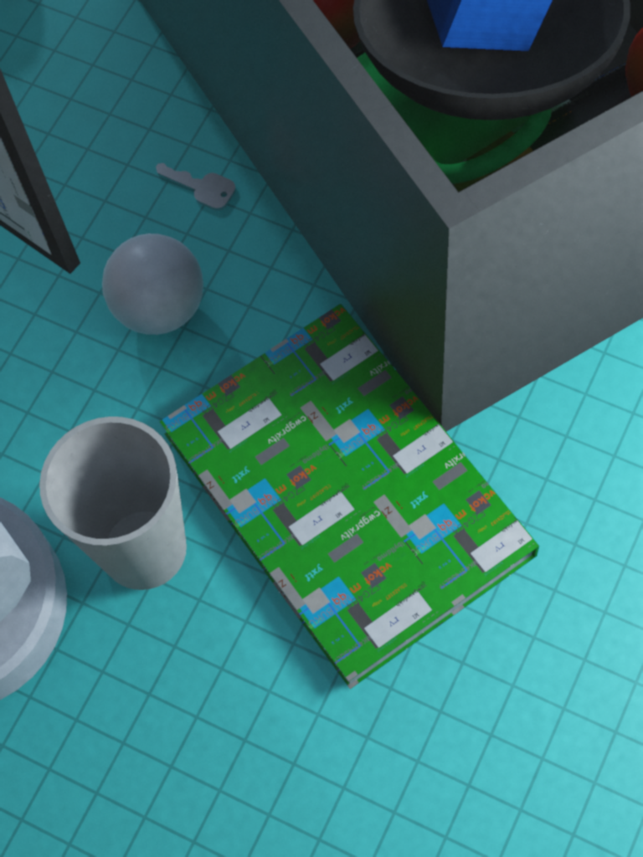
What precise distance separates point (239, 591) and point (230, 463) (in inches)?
2.72

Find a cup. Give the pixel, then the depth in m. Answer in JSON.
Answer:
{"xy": [117, 499], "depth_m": 0.795}

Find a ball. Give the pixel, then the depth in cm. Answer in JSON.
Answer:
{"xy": [152, 284], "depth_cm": 81.4}

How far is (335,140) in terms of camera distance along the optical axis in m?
0.71

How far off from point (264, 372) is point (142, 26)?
0.27 meters

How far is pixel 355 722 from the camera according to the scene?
766mm

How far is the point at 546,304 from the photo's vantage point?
0.75 m

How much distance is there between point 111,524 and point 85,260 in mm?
171

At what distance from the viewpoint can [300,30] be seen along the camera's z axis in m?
0.67

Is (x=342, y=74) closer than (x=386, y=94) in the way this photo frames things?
Yes

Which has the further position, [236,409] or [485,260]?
[236,409]

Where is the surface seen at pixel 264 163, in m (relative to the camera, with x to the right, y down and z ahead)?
(-0.033, -0.155, 0.875)

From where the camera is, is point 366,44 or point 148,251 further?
point 148,251

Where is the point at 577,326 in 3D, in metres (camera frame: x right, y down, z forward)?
(0.137, -0.055, 0.802)

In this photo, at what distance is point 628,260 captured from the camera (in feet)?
2.50

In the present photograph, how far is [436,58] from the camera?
756 millimetres

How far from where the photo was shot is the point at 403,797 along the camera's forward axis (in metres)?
0.75

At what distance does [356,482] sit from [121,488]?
12.4cm

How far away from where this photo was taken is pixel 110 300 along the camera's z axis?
82.8 cm
